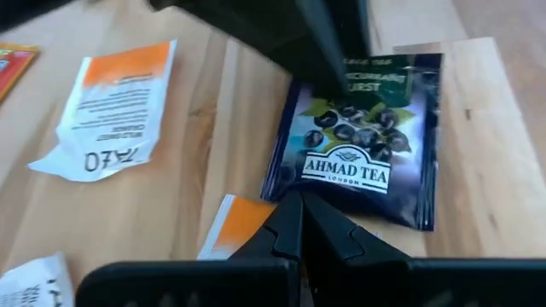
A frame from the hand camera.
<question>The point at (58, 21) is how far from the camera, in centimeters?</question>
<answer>About 18.2 centimeters</answer>
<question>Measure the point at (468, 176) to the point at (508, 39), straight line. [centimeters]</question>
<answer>About 6.7 centimeters</answer>
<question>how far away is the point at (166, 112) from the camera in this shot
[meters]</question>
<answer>About 0.137 meters</answer>
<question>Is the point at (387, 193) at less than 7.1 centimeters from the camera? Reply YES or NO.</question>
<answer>NO</answer>
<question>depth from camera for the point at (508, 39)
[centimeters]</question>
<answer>About 12.0 centimeters</answer>
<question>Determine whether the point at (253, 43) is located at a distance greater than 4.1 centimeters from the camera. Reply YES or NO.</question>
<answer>YES</answer>
